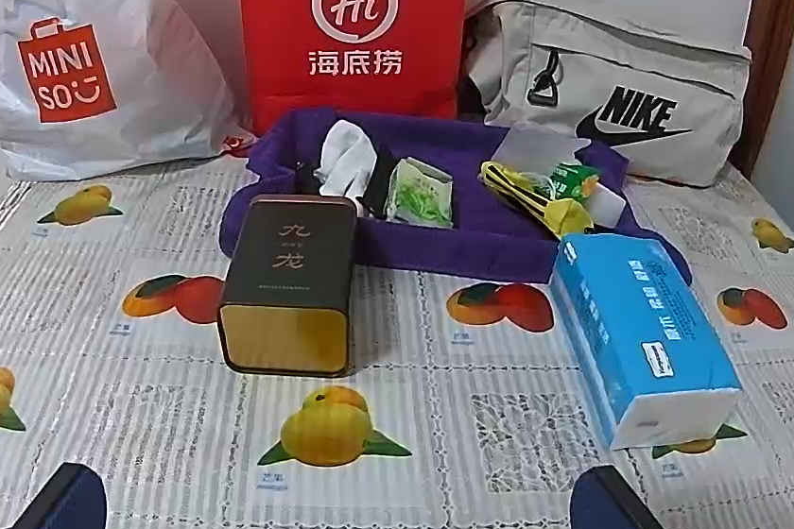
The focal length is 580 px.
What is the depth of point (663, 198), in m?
0.562
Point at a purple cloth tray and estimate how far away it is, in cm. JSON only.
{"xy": [443, 242], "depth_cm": 43.9}
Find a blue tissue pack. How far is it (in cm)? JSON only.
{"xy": [642, 346], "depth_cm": 31.9}
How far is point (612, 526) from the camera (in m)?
0.093
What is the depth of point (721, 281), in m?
0.455
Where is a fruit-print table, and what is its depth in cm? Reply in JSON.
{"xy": [349, 502], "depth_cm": 30.9}
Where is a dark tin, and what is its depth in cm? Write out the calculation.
Pixel: (292, 289)
Edges: (224, 282), (351, 288)
Size in the image = √((351 - 224)² + (288 - 282)²) = 127 px
Physical size ≈ 7.8 cm
Depth = focal length × physical size / size in the image = 580 × 7.8 / 127 = 35.6 cm
